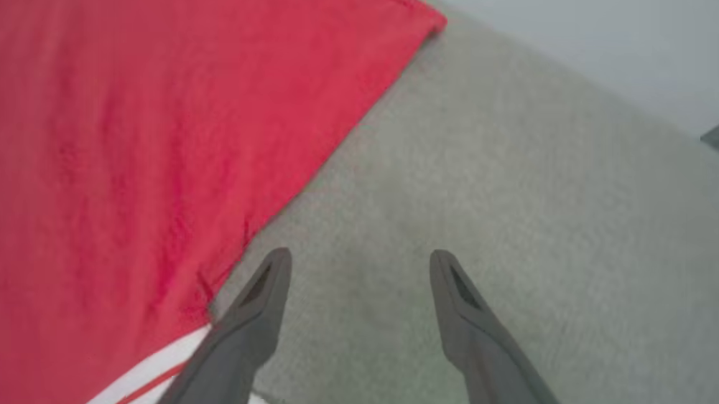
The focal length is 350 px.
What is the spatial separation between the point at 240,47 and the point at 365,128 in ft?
0.316

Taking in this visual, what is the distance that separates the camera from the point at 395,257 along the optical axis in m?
0.185

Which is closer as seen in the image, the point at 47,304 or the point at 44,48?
the point at 47,304

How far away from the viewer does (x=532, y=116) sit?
0.767 feet

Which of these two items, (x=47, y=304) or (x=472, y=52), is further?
(x=472, y=52)

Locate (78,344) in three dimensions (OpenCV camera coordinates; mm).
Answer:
(-131, 67, 161)

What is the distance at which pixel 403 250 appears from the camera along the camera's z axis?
18.7 centimetres

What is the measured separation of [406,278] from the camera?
0.182m

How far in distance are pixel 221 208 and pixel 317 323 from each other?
3.01 inches

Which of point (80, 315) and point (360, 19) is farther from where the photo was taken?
point (360, 19)

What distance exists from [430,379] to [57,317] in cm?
17.9

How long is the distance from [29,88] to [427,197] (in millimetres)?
243

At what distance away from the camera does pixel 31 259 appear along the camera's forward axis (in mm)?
171

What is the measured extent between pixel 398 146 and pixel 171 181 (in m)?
0.127

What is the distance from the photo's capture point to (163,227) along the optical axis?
17.9 cm

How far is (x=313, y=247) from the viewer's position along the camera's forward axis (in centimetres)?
18.3

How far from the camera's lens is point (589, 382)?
0.177 metres

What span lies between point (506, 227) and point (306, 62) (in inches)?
6.12

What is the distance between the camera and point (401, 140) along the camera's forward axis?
211 millimetres

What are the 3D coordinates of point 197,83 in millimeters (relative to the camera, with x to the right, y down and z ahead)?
(-97, -71, 208)

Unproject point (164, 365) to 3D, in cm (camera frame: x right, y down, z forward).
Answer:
(-8.9, 7.5, 16.0)
